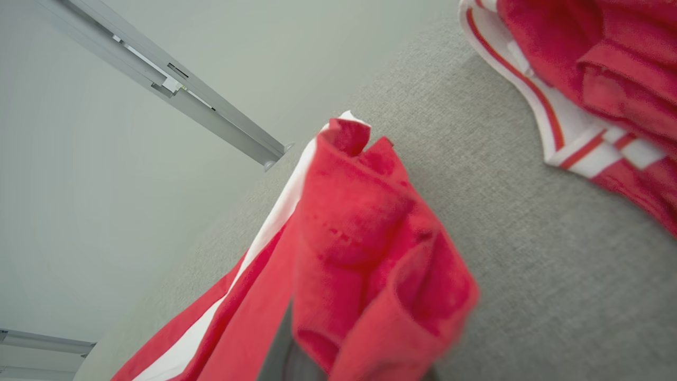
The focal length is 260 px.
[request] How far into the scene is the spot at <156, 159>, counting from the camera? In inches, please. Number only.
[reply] 22.0
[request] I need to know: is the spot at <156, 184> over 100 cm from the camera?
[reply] No.
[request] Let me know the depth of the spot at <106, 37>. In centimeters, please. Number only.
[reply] 41.2
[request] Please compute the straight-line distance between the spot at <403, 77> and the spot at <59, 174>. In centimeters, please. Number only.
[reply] 71.5
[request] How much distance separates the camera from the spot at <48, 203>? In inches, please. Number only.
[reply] 22.0
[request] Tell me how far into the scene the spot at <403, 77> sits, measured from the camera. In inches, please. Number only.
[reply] 8.6
